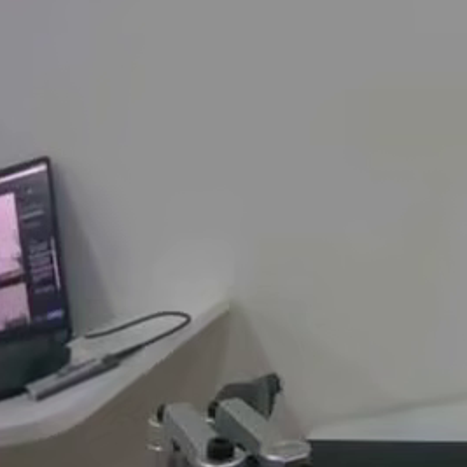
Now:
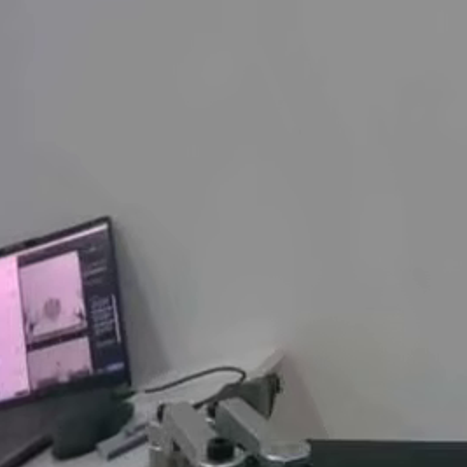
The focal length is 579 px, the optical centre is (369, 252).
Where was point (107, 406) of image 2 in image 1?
[41, 349]
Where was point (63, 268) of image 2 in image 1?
out of view
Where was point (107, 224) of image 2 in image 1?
[46, 165]
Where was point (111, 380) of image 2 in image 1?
[50, 327]
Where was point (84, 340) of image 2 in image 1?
[21, 286]
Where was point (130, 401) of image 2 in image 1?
[68, 346]
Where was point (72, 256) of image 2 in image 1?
[8, 198]
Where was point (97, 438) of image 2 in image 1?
[27, 379]
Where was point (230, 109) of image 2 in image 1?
[177, 44]
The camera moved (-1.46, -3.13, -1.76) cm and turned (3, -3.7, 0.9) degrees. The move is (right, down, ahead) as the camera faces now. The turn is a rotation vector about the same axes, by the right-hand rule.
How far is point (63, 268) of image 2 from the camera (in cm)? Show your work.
In image 1: out of view, so can't triangulate
Depth by eye ≈ 87.7 cm
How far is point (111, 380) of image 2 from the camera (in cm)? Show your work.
In image 1: (50, 327)
Lens distortion: small
With the camera's turn undone = (50, 327) rotated by (-3, 3.7, -0.9) degrees = (96, 360)
Parallax in y = 360 - 380 = -20 px
Pixels from centre = 360 - 252 = 108 px
Depth = (focal length * move down - pixels from centre * move ahead) / parallax = (579 * (-3.13) - 108 * (-1.76)) / (-20) = (-1812.27 - (-190.08)) / (-20) = -1622.19 / (-20) = 81.1 cm
